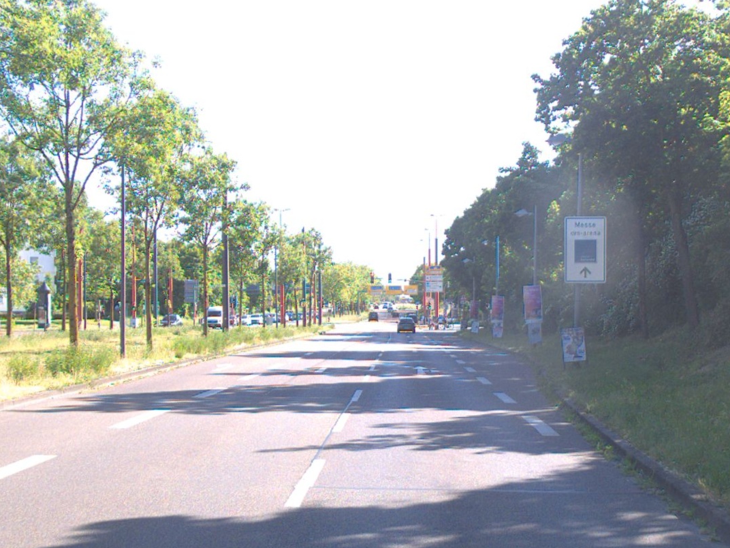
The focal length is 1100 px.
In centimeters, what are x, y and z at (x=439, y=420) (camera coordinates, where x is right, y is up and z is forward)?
(113, -212, 1658)

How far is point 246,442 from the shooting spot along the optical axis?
1337cm

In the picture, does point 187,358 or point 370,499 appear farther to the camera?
point 187,358

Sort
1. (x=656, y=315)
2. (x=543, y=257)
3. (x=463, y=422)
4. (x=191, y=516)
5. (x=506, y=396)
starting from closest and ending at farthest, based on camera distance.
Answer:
1. (x=191, y=516)
2. (x=463, y=422)
3. (x=506, y=396)
4. (x=656, y=315)
5. (x=543, y=257)

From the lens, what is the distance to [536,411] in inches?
722

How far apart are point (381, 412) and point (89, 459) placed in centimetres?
690

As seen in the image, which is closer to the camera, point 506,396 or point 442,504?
point 442,504

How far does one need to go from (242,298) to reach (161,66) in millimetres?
30103

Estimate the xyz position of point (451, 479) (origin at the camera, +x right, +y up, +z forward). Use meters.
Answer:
(0.83, -1.88, 10.49)

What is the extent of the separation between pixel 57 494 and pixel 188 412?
7.91 metres

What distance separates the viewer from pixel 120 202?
3583cm

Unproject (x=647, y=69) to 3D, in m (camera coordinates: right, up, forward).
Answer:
(7.10, 4.89, 27.49)

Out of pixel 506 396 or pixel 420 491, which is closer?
pixel 420 491

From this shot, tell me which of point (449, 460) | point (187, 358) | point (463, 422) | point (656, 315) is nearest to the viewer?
point (449, 460)

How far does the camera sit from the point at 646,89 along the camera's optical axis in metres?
28.4

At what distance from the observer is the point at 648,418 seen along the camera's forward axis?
44.1 ft

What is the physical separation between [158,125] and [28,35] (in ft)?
32.1

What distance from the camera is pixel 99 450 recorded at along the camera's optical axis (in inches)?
484

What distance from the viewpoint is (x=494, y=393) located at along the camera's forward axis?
74.0 feet

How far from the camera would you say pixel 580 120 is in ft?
91.6

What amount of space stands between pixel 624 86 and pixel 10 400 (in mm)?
17650

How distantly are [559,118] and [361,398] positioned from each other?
1225 cm

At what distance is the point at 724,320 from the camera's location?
2401cm
